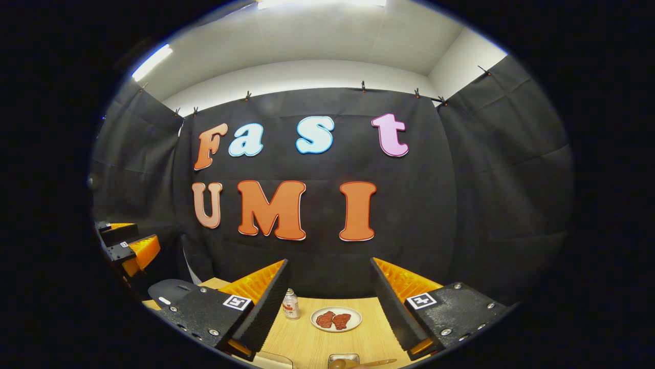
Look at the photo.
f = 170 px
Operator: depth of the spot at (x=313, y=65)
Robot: 100.7 centimetres
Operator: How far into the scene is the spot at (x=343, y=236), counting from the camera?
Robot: 67.5 centimetres
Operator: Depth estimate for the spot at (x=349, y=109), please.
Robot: 77.6 centimetres
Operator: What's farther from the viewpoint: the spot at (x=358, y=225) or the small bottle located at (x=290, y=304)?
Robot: The spot at (x=358, y=225)
